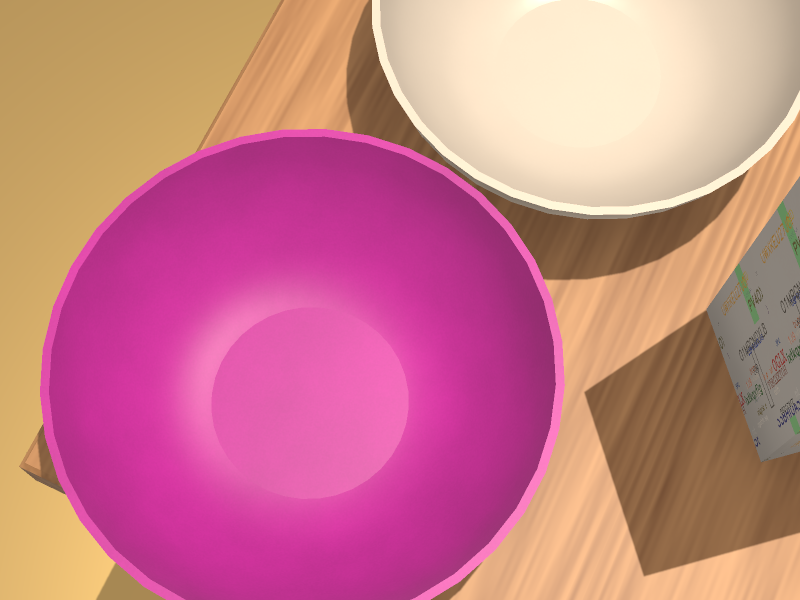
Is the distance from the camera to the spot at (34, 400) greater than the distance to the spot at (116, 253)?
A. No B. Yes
B
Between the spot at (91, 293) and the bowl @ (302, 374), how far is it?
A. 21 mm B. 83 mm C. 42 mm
B
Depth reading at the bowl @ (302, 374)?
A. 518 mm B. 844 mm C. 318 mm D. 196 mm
A
